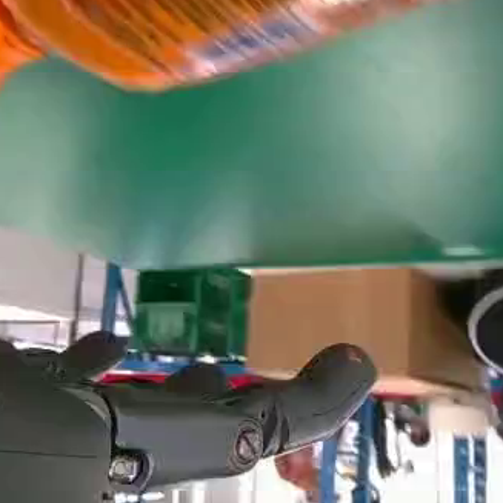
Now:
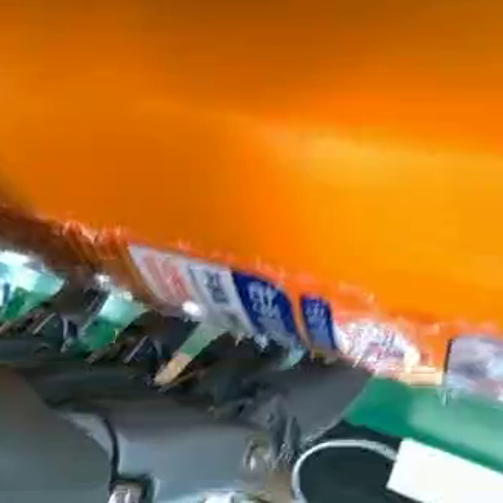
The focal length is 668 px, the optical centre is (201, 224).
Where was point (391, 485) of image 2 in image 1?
out of view
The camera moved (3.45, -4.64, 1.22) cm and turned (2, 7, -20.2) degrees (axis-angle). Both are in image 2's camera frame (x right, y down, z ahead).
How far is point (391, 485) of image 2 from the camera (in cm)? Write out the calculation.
Same point in image 1: out of view, so can't triangulate
Depth by eye ≈ 62.0 cm
